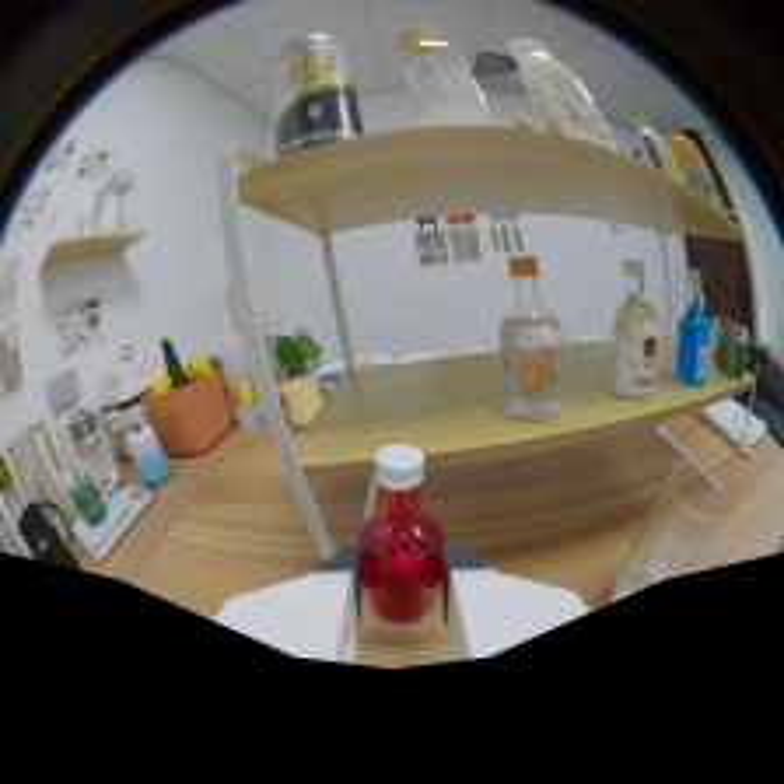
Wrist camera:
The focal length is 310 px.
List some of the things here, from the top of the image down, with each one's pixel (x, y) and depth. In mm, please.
wooden shelf: [323, 190], 155 mm
clear bottle with white cap: [635, 327], 148 mm
clear bottle with orange cap: [530, 334], 152 mm
white bottle: [229, 348], 590 mm
green potted plant: [299, 355], 1325 mm
wooden shelf: [449, 407], 213 mm
orange basket: [190, 418], 522 mm

